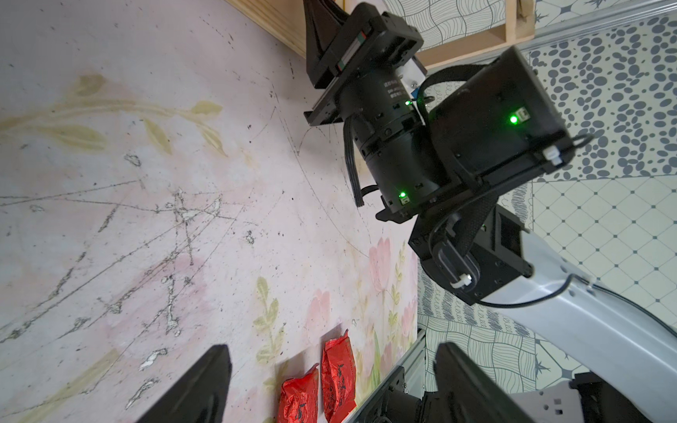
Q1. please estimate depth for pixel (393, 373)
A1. 56.6 cm

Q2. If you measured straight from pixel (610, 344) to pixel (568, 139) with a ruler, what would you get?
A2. 15.8 cm

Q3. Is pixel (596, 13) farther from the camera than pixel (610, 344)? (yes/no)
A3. Yes

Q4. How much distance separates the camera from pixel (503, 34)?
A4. 27.2 cm

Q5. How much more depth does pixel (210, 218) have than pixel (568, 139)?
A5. 6.8 cm

